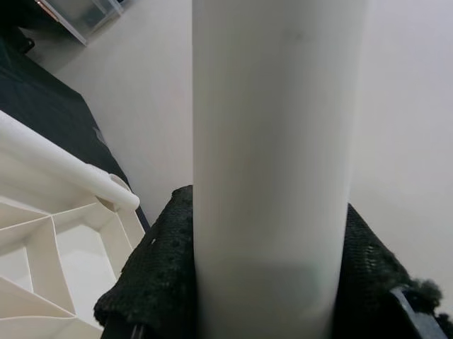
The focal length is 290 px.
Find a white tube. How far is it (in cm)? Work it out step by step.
Position in the image: (276, 61)
Endpoints: (194, 169), (349, 169)
Size in pixels = 349 - 194 = 155 px
Actual size ≈ 3.2 cm
Distance from the camera = focal length * actual size / size in pixels = 290 * 3.2 / 155 = 6.0 cm
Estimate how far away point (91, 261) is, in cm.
29.7
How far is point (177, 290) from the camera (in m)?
0.056
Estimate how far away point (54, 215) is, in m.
0.265
